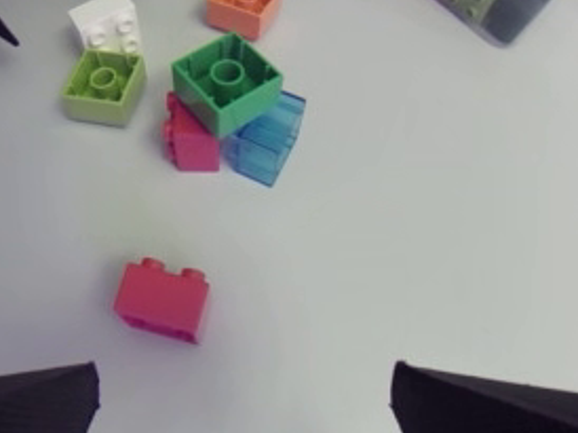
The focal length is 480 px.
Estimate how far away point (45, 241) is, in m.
0.206
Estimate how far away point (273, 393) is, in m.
0.191
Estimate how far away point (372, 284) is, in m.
0.209
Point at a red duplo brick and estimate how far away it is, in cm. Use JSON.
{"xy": [159, 298], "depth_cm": 17.0}
